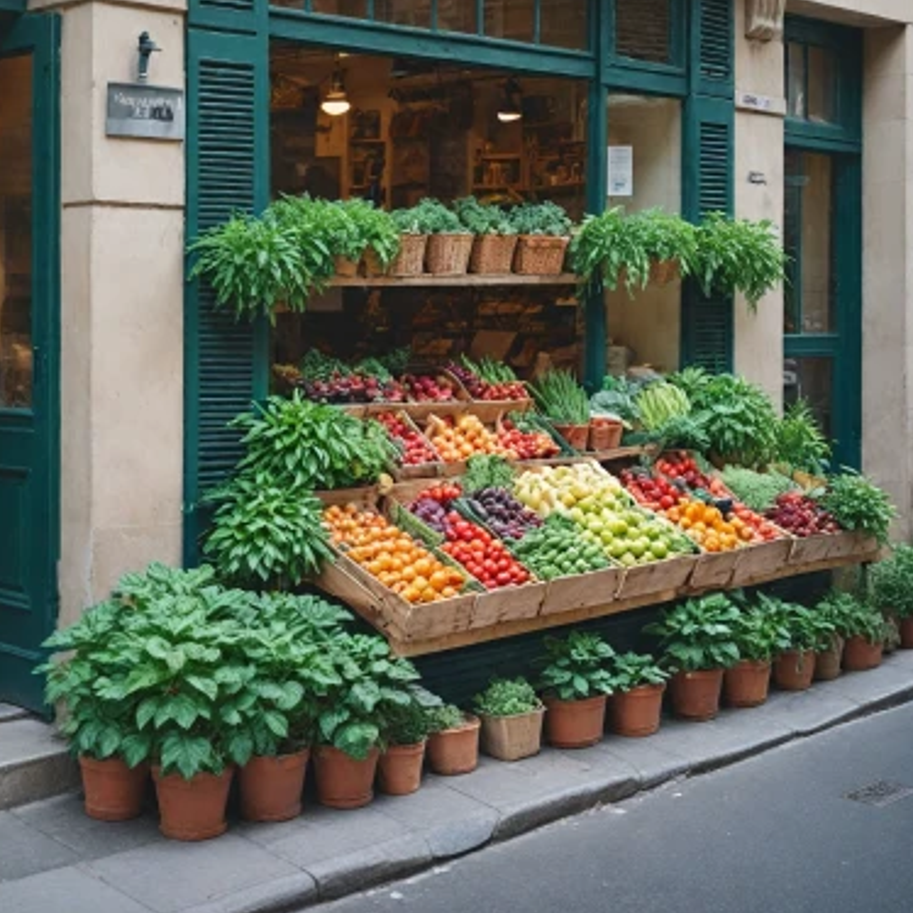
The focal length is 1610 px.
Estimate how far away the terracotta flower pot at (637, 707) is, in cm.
873.4
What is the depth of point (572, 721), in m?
8.453
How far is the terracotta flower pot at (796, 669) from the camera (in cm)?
983.6
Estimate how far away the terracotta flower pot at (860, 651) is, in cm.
1044.5
